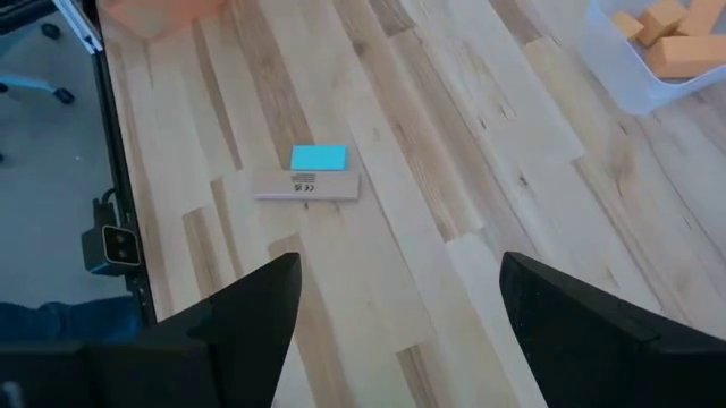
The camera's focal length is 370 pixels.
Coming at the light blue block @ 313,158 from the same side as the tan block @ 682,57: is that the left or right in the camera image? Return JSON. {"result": "right"}
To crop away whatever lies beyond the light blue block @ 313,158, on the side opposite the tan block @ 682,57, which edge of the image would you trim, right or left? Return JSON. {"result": "left"}
